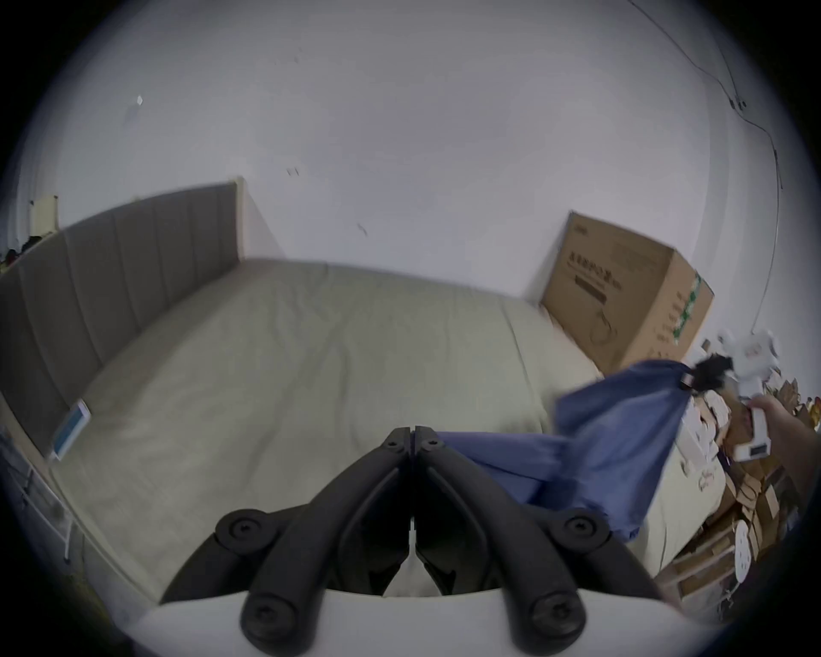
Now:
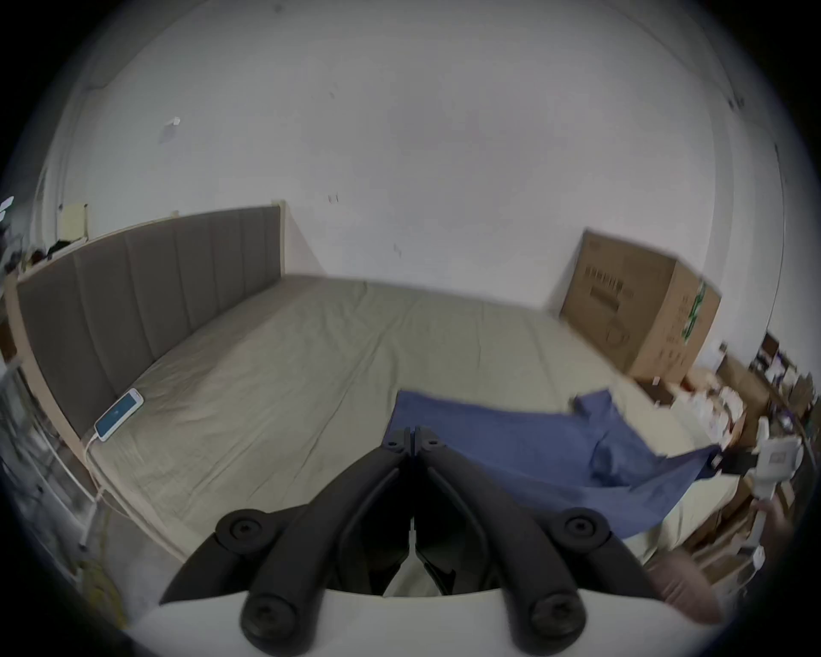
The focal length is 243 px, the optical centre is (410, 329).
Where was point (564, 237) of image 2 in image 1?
[548, 220]
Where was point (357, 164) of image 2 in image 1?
[320, 137]
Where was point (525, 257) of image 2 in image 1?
[504, 240]
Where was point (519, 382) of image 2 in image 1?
[491, 387]
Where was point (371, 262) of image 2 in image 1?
[334, 244]
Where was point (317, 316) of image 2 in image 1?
[267, 307]
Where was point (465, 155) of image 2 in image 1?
[441, 127]
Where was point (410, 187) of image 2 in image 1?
[378, 160]
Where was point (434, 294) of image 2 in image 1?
[402, 279]
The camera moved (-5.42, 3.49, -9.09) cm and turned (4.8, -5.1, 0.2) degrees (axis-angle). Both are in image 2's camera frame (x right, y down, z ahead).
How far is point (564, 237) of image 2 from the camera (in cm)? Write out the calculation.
Match in image 1: (548, 220)
Lens distortion: too large to triangulate
Estimated depth: about 101.3 cm
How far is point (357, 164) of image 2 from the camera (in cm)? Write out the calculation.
Match in image 1: (320, 137)
Lens distortion: too large to triangulate
Estimated depth: about 91.2 cm
